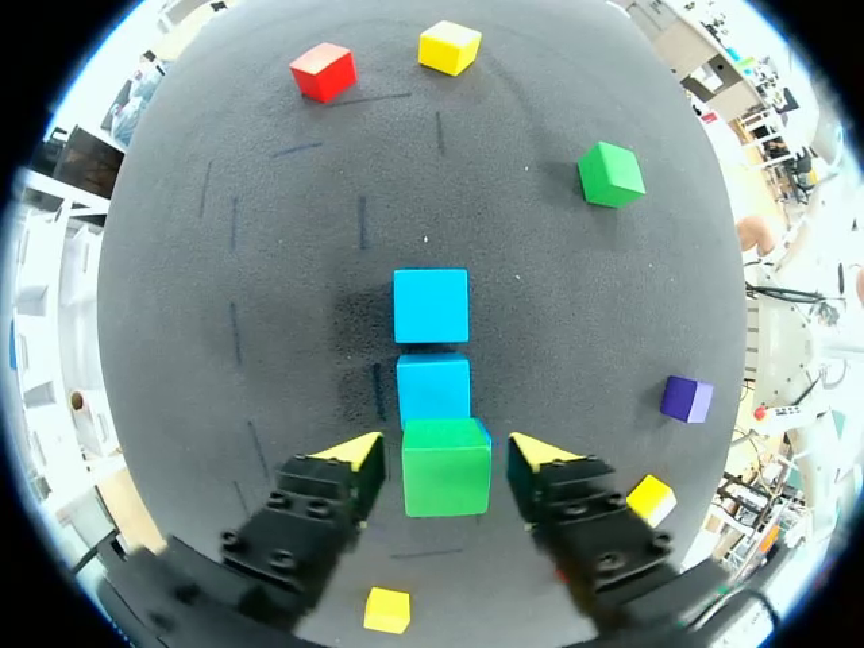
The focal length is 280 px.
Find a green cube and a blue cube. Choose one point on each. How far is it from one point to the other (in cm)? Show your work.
Green cube: at (446, 451), depth ~ 8.8 cm
Blue cube: at (429, 297), depth ~ 11.4 cm
Gap across the image ~ 5.3 cm
Depth gap = 11.4 - 8.8 = 2.6 cm
Straight-line distance = sqrt(gap across the image**2 + depth gap**2) = sqrt(5.3**2 + 2.6**2) = 5.9 cm
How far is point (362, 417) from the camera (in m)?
0.142
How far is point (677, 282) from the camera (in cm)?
16.3
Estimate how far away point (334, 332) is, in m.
0.139
